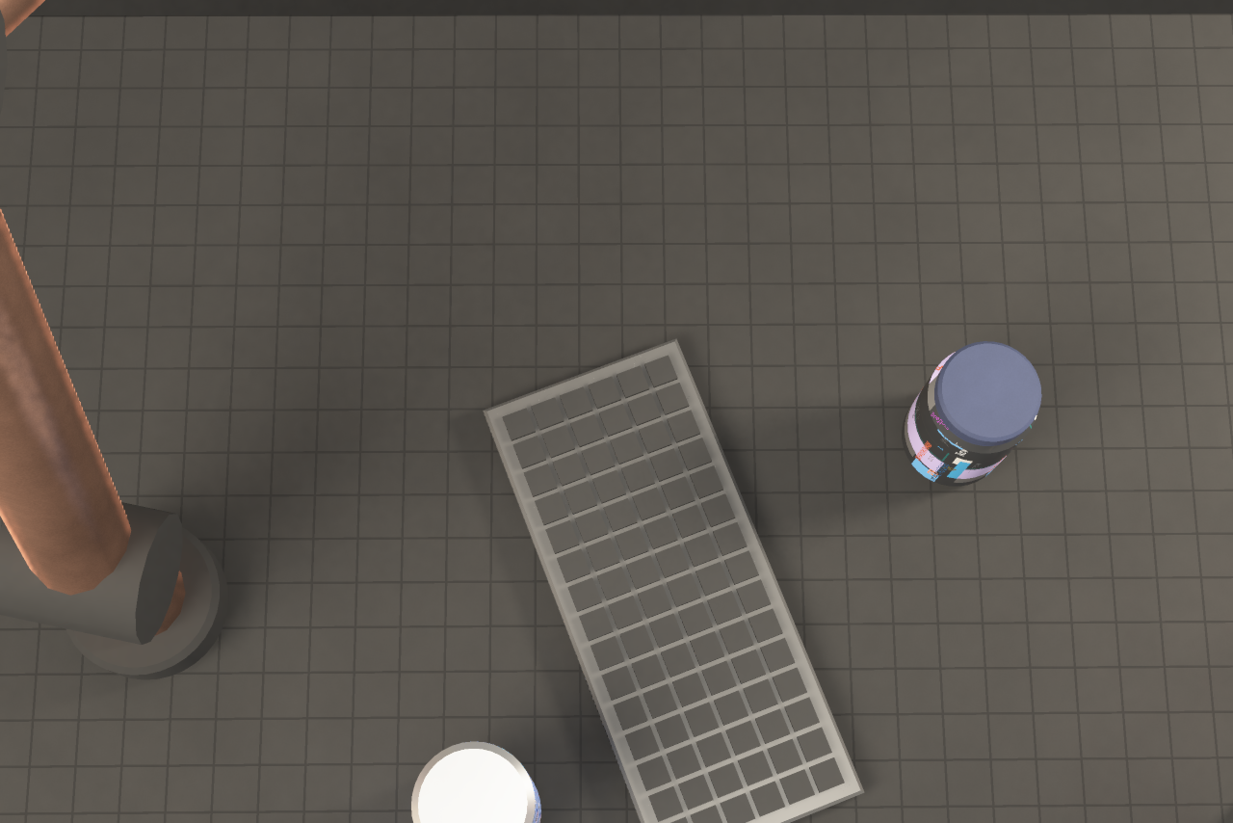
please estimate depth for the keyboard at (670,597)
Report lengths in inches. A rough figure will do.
Close to 43 in.
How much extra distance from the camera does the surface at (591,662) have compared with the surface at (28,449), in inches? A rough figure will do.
Roughly 11 in farther from the camera.
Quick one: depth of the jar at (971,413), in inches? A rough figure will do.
I'd say 40 in.
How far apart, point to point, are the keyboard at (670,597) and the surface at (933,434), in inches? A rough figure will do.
Around 7 in.
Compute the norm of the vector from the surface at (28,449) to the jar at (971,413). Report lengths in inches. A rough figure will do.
Around 20 in, point to point.
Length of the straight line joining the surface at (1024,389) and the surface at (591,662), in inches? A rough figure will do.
About 12 in apart.
